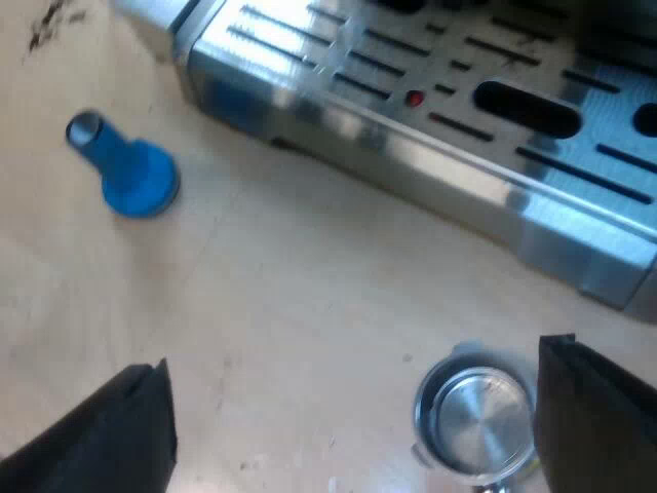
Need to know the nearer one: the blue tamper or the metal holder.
the metal holder
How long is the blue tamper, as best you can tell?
7.4 cm
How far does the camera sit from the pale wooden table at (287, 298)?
37.3 cm
